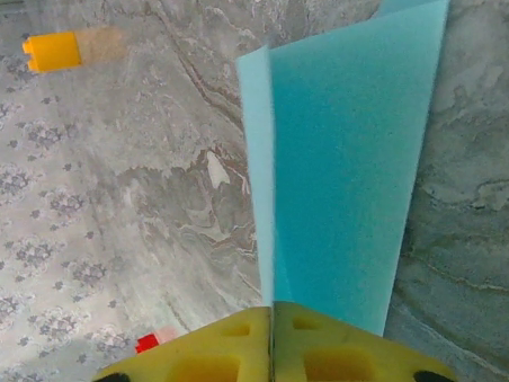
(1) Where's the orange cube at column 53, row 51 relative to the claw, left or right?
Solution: Left
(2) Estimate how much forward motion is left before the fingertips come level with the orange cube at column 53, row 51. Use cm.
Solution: 33.4 cm
